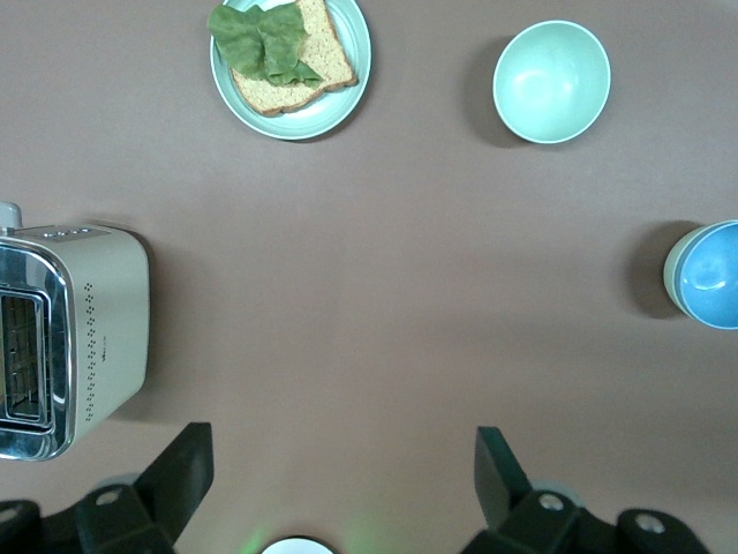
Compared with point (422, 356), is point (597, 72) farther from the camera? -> No
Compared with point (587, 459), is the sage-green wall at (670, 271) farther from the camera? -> No
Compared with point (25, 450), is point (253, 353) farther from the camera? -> Yes
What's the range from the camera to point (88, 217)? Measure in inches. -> I'd estimate 24.5 inches.
